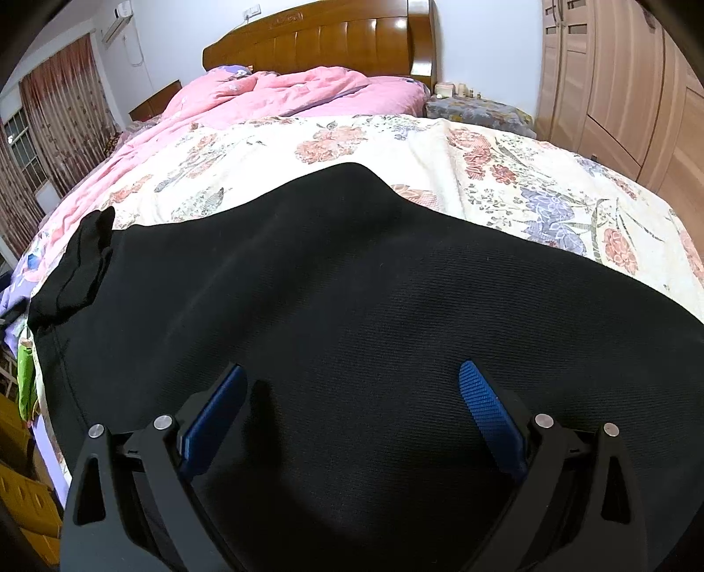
the spot at x=253, y=496 depth from viewpoint (cm) = 8.5
depth to the spot at x=524, y=144 (cm) = 25.0
estimated depth of the spot at x=532, y=177 (cm) = 20.9
the spot at x=161, y=113 depth estimate (cm) = 187.8
the spot at x=423, y=112 camera depth (cm) = 102.0
